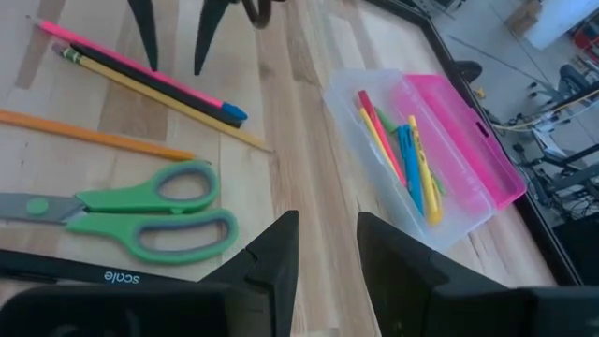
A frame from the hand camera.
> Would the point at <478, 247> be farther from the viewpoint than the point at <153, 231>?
Yes
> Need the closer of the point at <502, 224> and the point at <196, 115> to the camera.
The point at <196, 115>
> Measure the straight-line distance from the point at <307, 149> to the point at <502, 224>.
30.1 centimeters
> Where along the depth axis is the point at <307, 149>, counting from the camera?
30.8 centimeters
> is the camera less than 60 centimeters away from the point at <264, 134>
Yes
